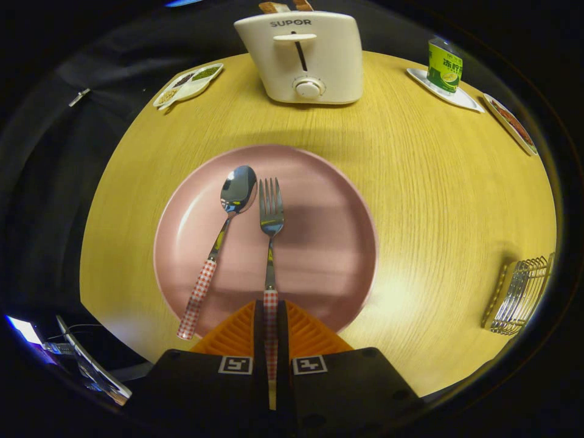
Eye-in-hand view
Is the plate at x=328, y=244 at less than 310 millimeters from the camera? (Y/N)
Y

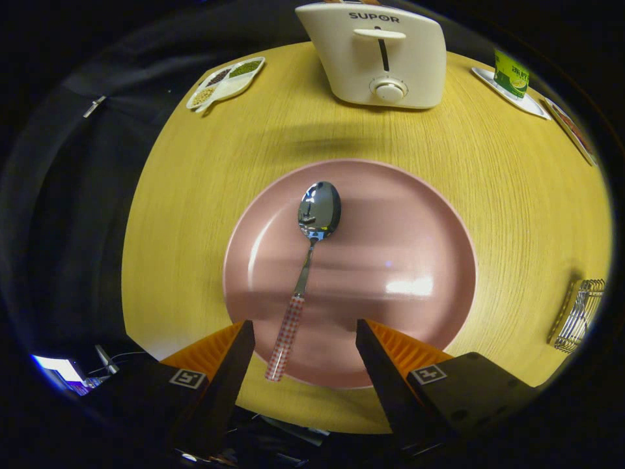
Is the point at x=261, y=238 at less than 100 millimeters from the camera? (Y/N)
N

